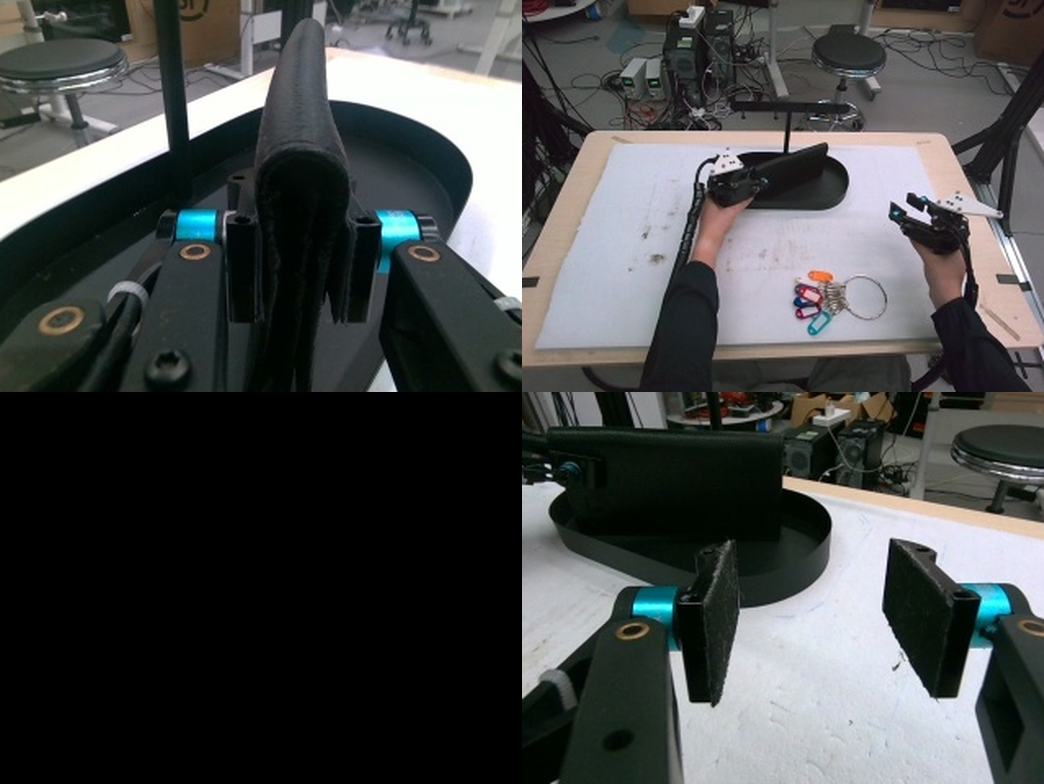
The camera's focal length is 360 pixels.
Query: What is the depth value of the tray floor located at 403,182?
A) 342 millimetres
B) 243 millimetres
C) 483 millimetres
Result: B) 243 millimetres
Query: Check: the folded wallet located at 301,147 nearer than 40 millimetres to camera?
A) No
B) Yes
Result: A) No
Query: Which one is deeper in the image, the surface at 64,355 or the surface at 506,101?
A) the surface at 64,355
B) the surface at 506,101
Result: B) the surface at 506,101
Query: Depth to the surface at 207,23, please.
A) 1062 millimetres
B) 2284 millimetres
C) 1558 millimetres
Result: B) 2284 millimetres
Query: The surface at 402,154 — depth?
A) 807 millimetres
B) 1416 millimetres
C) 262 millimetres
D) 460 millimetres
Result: C) 262 millimetres
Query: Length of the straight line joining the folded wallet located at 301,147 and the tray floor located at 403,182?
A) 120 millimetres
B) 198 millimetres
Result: B) 198 millimetres
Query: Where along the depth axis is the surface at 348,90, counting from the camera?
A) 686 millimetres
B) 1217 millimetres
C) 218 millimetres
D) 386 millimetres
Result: D) 386 millimetres
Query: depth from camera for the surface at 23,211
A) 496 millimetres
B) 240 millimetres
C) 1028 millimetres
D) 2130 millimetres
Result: B) 240 millimetres
